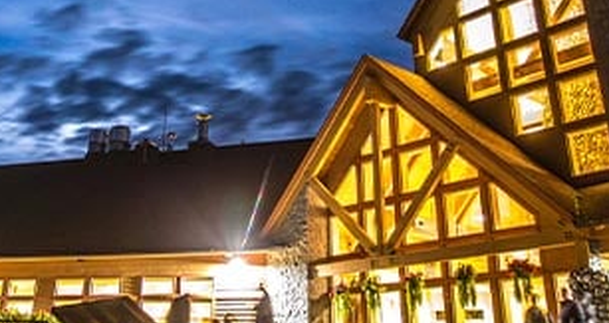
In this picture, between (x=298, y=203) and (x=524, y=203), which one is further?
(x=298, y=203)

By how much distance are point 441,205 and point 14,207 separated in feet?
48.3

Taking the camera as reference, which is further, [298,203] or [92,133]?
[92,133]

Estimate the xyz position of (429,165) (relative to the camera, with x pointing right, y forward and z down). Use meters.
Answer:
(2.79, 15.69, 0.05)

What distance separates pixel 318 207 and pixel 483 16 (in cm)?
614

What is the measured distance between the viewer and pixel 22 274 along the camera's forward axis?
19916 millimetres

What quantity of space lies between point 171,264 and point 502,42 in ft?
34.4

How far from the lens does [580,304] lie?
1190cm

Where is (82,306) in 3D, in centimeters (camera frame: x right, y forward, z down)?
(-310, 941, 200)

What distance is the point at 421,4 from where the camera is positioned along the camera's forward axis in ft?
58.4

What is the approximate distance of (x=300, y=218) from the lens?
16806 millimetres

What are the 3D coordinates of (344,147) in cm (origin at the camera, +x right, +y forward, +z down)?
(94, 1698, -38)

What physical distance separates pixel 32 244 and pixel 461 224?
1237cm

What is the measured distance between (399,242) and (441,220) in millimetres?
1038

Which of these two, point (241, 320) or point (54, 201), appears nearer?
point (241, 320)

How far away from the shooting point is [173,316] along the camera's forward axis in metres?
11.7

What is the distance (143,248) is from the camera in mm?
18717

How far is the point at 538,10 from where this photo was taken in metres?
15.4

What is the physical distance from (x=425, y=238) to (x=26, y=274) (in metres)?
11.7

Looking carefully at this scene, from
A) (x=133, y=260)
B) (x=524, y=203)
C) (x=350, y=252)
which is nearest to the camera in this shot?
(x=524, y=203)

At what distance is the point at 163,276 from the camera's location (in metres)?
19.0

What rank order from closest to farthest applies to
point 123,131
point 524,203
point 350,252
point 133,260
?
point 524,203, point 350,252, point 133,260, point 123,131

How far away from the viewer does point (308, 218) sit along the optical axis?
16678mm
